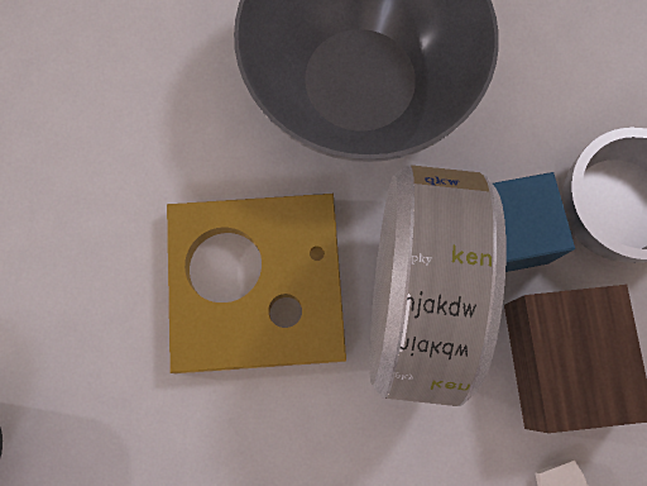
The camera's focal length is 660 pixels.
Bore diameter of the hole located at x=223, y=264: 3.2 centimeters
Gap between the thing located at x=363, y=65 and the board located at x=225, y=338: 1.8 centimeters
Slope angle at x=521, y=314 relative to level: 89°
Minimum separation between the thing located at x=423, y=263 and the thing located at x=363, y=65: 0.6 centimeters
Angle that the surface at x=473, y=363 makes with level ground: 44°
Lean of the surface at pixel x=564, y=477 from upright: 87°
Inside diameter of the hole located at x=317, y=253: 0.6 centimeters
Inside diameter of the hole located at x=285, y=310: 1.4 centimeters
